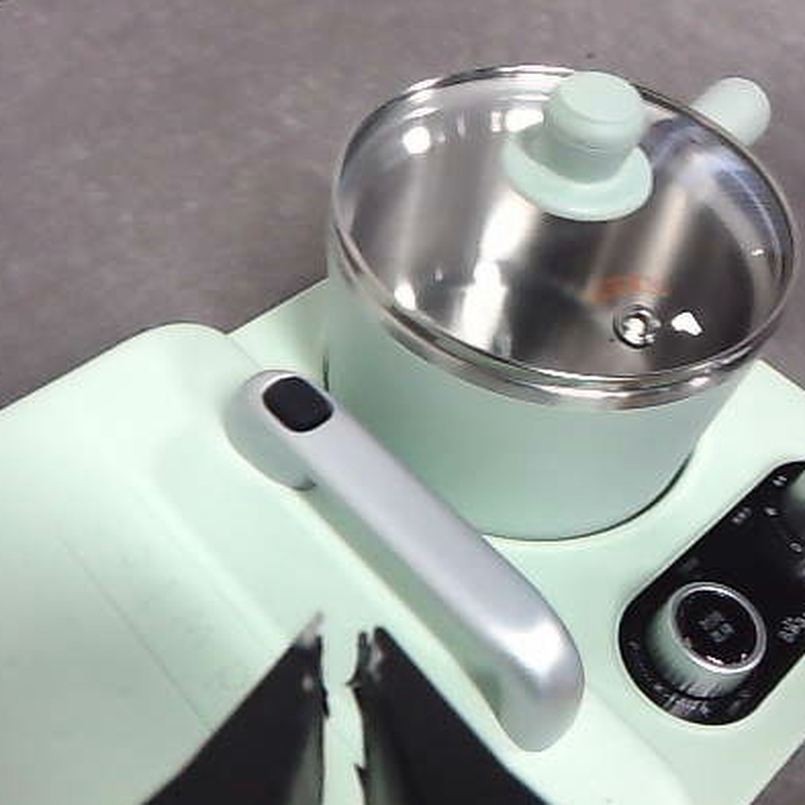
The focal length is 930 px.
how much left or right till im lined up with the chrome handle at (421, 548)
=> Right: 2.2 cm.
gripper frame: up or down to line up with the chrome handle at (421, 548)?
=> Down.
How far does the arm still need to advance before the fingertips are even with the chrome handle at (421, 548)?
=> 11.9 cm.
